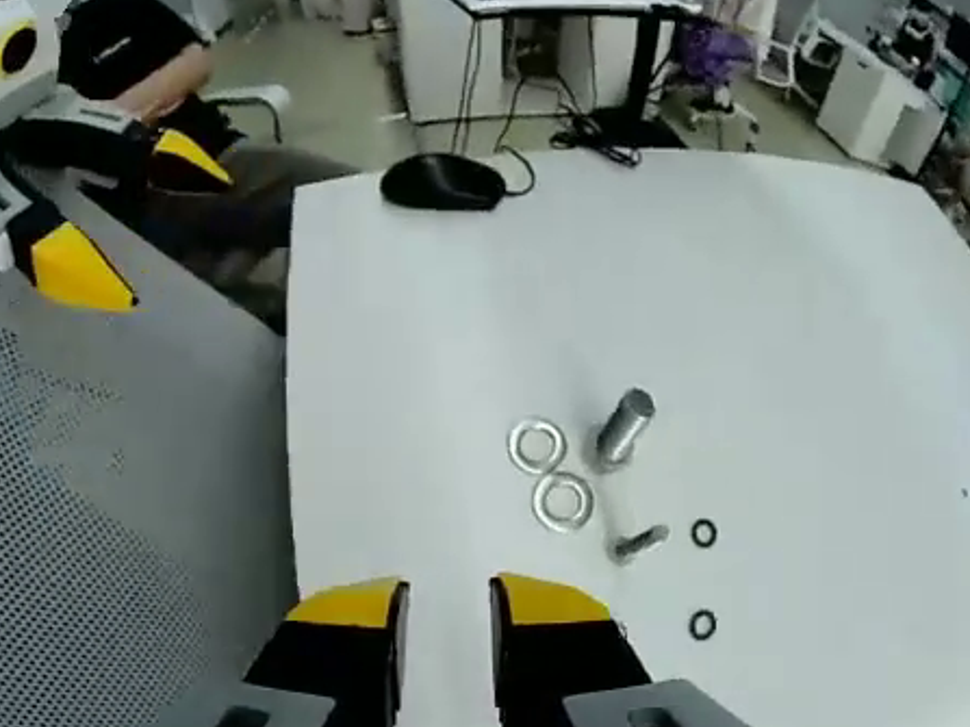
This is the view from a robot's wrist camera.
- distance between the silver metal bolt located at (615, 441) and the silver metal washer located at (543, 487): 52 mm
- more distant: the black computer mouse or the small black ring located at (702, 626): the black computer mouse
